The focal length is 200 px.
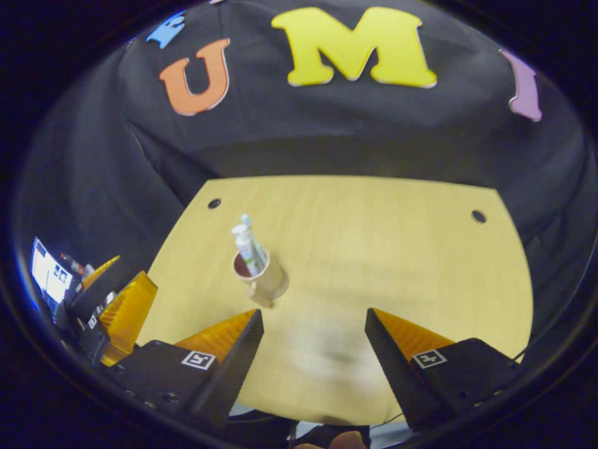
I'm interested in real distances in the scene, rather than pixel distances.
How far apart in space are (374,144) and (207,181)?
2.329 ft

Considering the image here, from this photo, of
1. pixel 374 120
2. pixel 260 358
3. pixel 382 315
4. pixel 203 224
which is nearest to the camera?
pixel 382 315

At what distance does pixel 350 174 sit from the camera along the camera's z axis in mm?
613

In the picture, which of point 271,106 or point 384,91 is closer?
point 384,91

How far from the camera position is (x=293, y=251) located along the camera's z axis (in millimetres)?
496

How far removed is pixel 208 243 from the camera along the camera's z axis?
579 mm

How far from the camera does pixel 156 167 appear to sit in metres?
0.773

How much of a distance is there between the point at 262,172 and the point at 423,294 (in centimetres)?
66.5

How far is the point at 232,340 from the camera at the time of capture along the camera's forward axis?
102 mm

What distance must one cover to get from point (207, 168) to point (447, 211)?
883 millimetres

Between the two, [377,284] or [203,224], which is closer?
[377,284]

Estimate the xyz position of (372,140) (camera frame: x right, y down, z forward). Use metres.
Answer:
(0.194, -0.259, 0.473)

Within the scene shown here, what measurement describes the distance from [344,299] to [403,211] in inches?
12.54

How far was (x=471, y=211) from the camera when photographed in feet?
1.439

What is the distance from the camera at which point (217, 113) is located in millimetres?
517

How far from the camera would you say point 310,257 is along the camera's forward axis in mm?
472

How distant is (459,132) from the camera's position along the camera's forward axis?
338 mm

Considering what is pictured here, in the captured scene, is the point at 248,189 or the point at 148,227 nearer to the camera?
the point at 248,189

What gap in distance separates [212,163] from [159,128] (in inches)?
13.35

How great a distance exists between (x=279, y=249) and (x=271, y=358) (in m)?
0.303

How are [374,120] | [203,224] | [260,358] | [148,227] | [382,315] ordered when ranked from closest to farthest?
[382,315] → [260,358] → [374,120] → [203,224] → [148,227]

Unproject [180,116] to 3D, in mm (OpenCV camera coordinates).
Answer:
(-442, -453, 540)

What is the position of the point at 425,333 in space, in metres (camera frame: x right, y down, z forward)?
(0.081, 0.079, 0.092)
